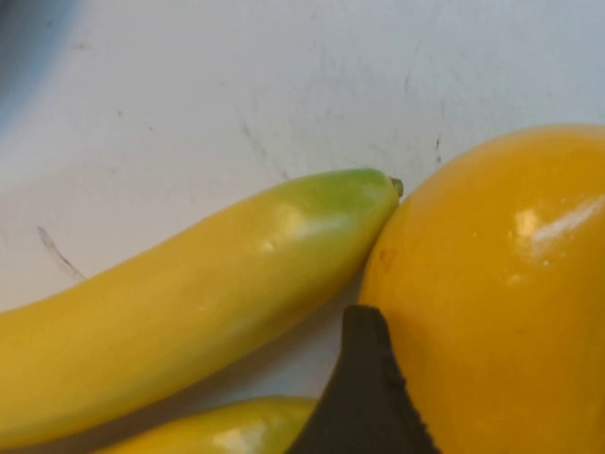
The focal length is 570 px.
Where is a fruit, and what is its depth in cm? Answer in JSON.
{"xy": [101, 349], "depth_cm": 12.9}
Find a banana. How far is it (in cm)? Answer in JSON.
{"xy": [261, 425], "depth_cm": 13.5}
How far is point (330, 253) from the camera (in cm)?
12.7
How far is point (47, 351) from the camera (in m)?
0.13
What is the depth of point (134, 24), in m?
0.16
